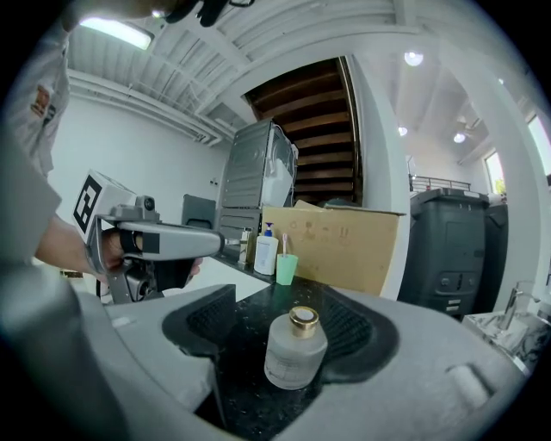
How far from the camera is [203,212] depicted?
2254mm

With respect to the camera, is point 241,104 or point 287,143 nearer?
point 287,143

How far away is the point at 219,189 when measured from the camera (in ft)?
8.798

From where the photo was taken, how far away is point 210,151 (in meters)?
2.396

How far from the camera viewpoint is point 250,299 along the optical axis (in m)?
0.296

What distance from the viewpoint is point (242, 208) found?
3.500 ft

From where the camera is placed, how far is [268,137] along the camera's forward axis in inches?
39.76

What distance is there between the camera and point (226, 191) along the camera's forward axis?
3.895 ft

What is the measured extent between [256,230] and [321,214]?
62.7 cm

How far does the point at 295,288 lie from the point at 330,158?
207.8cm

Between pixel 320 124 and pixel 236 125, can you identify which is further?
pixel 236 125

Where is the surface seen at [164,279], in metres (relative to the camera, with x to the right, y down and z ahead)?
(-0.140, 0.075, 0.124)

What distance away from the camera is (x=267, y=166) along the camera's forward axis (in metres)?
1.021

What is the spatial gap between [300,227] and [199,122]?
2586 millimetres

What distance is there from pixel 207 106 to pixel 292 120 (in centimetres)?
130.9

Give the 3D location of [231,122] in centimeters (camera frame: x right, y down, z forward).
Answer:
(-85.9, -182.4, 203.5)
